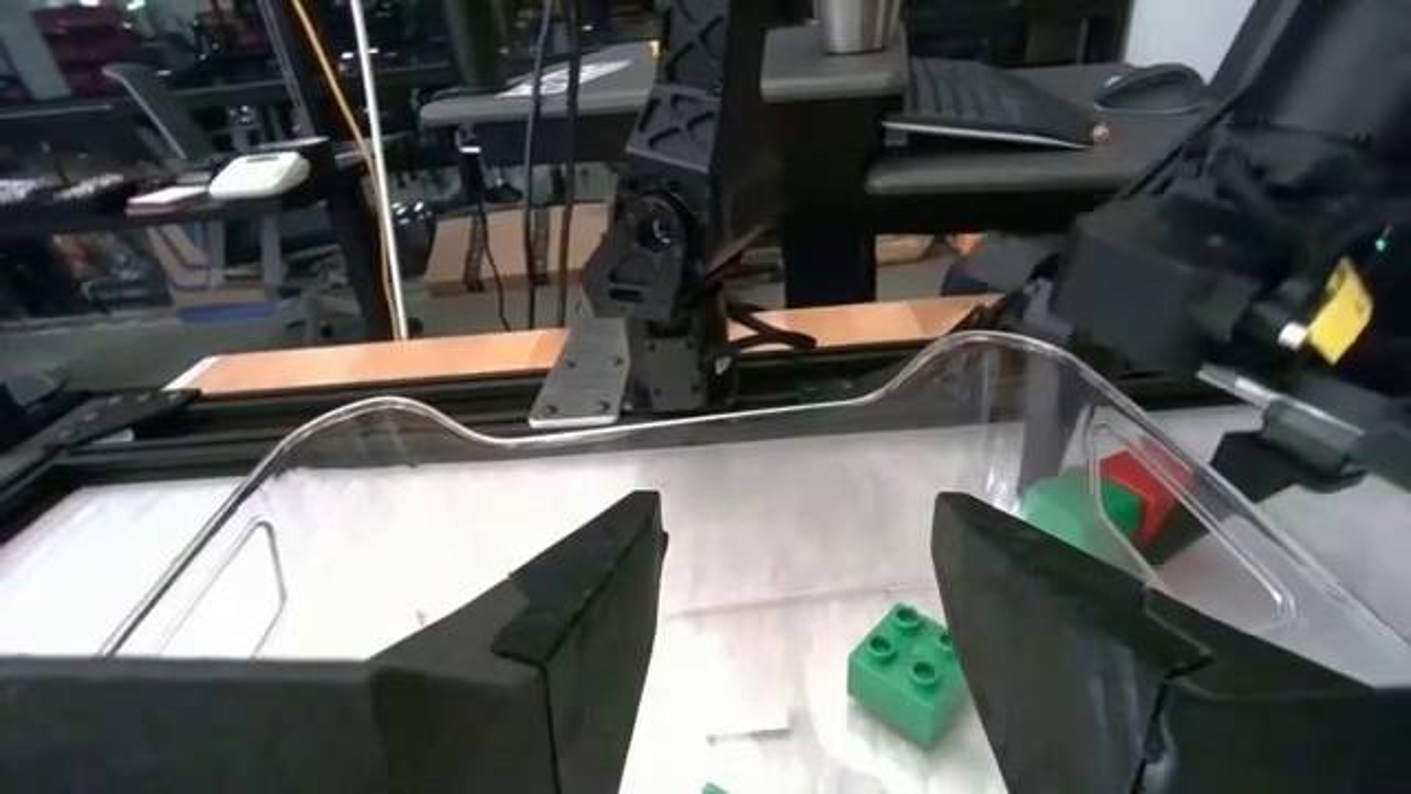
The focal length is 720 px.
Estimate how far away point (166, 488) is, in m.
0.394
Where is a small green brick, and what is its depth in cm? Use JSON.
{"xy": [905, 664], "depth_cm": 22.7}
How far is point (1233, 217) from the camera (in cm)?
21.6
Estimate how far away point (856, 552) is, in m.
0.304
